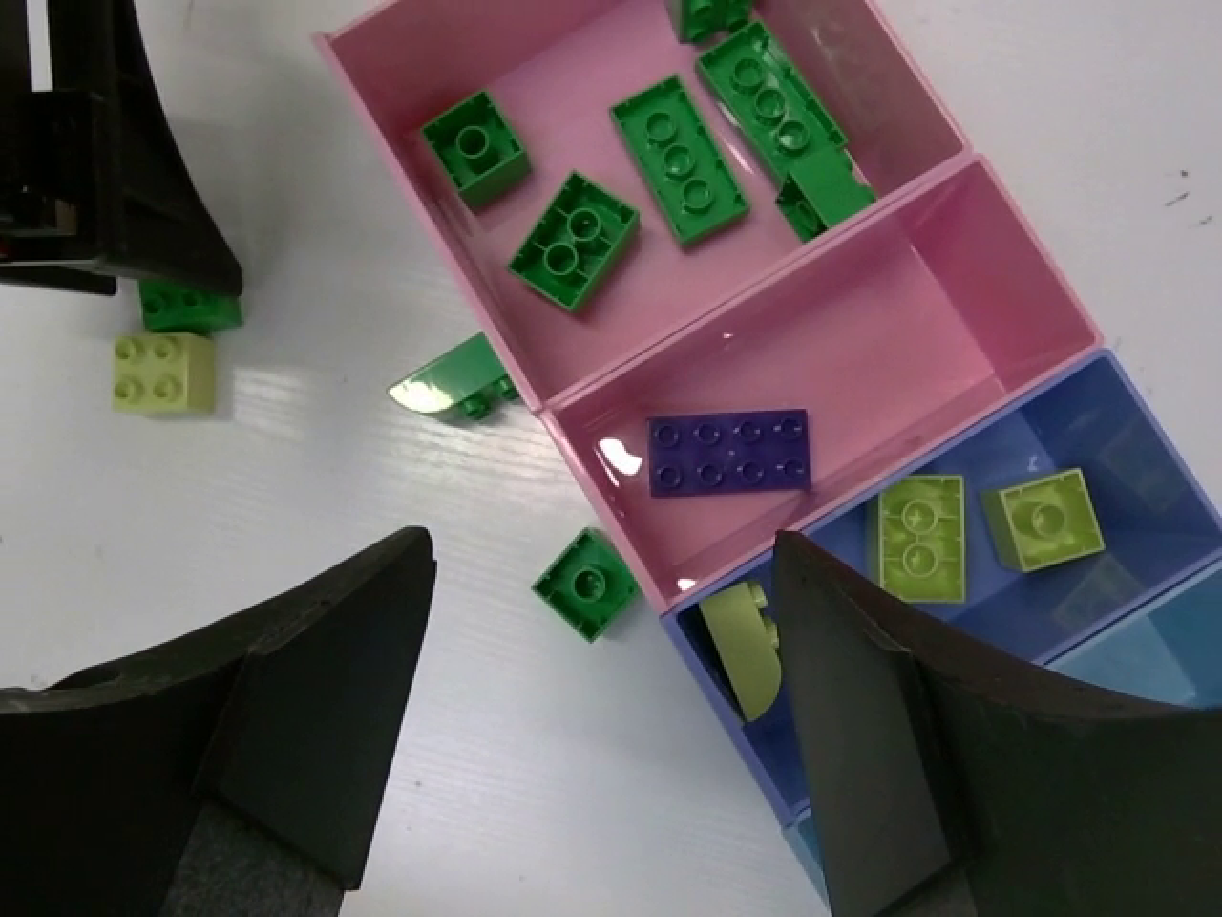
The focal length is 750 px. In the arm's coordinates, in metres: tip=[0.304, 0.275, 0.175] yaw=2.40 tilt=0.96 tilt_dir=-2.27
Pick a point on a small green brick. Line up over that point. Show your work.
Small green brick: at (585, 583)
Where the gripper would land: (628, 539)
Offset right in the image ≈ -0.021 m
Offset up in the image ≈ -0.018 m
Image right, in the arm's axes = (cos(yaw), sin(yaw)) = (cos(2.40), sin(2.40)) = (-0.737, 0.675)
Image up, in the arm's axes = (-sin(yaw), cos(yaw)) = (-0.675, -0.737)
Move = offset right × image right + offset up × image up = -0.021 × (-0.737, 0.675) + (-0.018) × (-0.675, -0.737) = (0.028, -0.001) m
Target = tip + move = (0.304, 0.275) + (0.028, -0.001) = (0.332, 0.274) m
Distance to move = √(0.028² + (-0.001)²) = 0.028 m
Lined up before moving (within 0.02 m)? 0.028 ≥ 0.02, so no
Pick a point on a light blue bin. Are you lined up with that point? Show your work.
Light blue bin: at (1165, 650)
Where the gripper would land: (628, 539)
Offset right in the image ≈ 0.206 m
Offset up in the image ≈ -0.044 m
Image right, in the arm's axes = (cos(yaw), sin(yaw)) = (cos(2.40), sin(2.40)) = (-0.737, 0.675)
Image up, in the arm's axes = (-sin(yaw), cos(yaw)) = (-0.675, -0.737)
Move = offset right × image right + offset up × image up = 0.206 × (-0.737, 0.675) + (-0.044) × (-0.675, -0.737) = (-0.122, 0.171) m
Target = tip + move = (0.304, 0.275) + (-0.122, 0.171) = (0.182, 0.446) m
Distance to move = √((-0.122)² + 0.171²) = 0.210 m
Lined up (within 0.02 m)? 0.210 ≥ 0.02, so no
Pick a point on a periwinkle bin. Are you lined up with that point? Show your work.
Periwinkle bin: at (1127, 430)
Where the gripper would land: (628, 539)
Offset right in the image ≈ 0.163 m
Offset up in the image ≈ 0.035 m
Image right, in the arm's axes = (cos(yaw), sin(yaw)) = (cos(2.40), sin(2.40)) = (-0.737, 0.675)
Image up, in the arm's axes = (-sin(yaw), cos(yaw)) = (-0.675, -0.737)
Move = offset right × image right + offset up × image up = 0.163 × (-0.737, 0.675) + 0.035 × (-0.675, -0.737) = (-0.144, 0.084) m
Target = tip + move = (0.304, 0.275) + (-0.144, 0.084) = (0.160, 0.359) m
Distance to move = √((-0.144)² + 0.084²) = 0.167 m
Lined up (within 0.02 m)? 0.167 ≥ 0.02, so no
